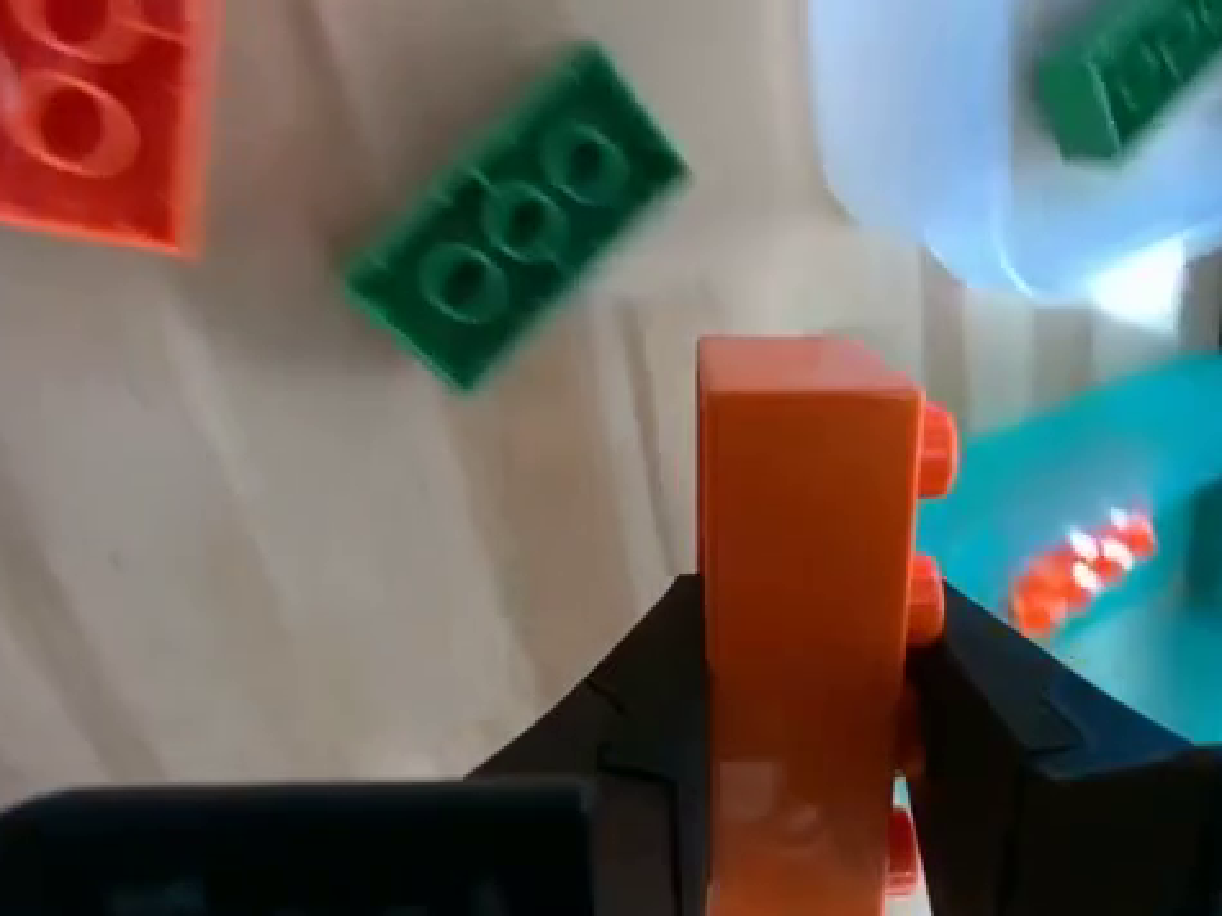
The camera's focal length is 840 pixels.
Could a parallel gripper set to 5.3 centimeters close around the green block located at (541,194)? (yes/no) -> yes
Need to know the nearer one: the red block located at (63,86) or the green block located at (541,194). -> Of the green block located at (541,194) and the red block located at (63,86), the one nearer the lens is the red block.
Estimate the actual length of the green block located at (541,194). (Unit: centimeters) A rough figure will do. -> The estimated length of the green block located at (541,194) is 6 centimeters.
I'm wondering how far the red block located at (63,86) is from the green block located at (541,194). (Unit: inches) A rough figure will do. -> The green block located at (541,194) and the red block located at (63,86) are 3 inches apart.
